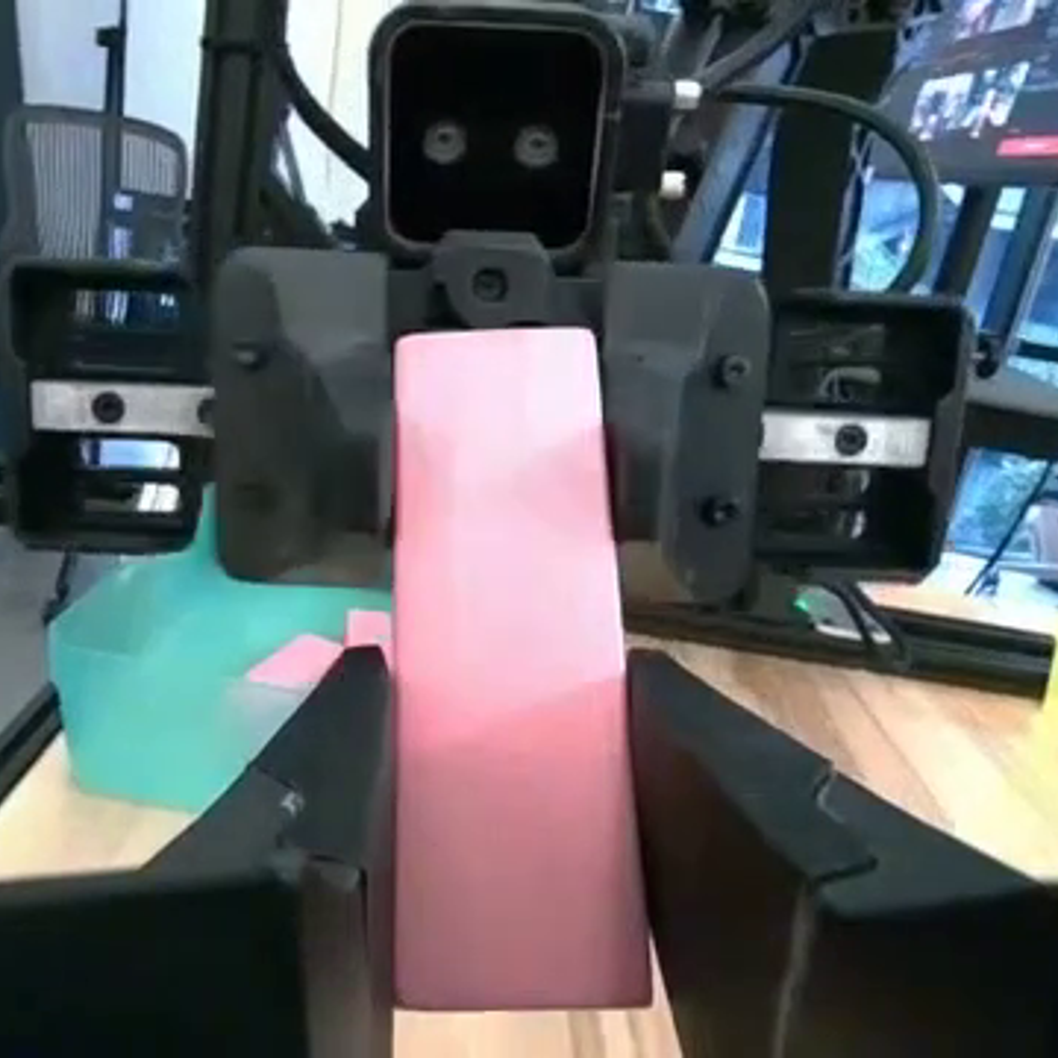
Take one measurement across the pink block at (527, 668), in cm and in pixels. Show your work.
Actual span ≈ 2.3 cm
Edges: (395, 673), (624, 666)
Span in the image = sqrt((624 - 395)^2 + (673 - 666)^2) = 229 px
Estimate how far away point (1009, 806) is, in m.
0.48
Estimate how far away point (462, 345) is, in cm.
11.0
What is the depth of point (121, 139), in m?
2.44
